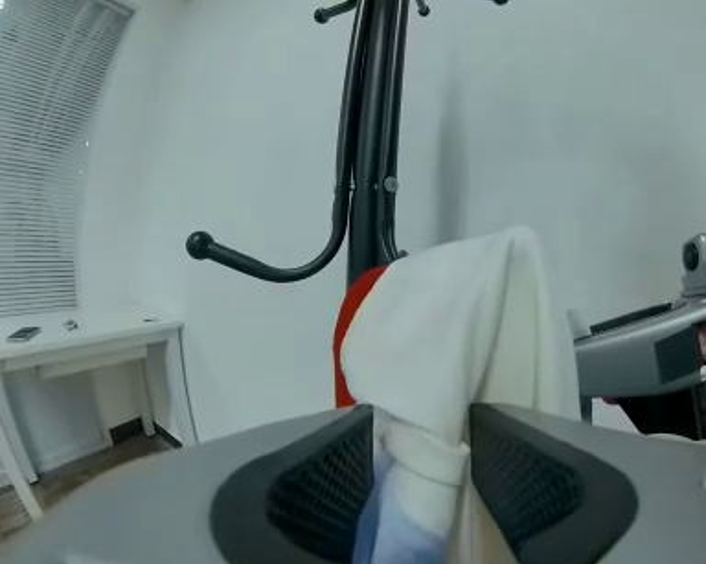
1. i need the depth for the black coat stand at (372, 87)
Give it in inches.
8 inches.
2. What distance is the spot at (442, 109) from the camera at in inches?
22 inches.
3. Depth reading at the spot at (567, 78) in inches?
16 inches.
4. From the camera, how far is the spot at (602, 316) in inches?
16 inches.
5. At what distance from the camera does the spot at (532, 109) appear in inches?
18 inches.
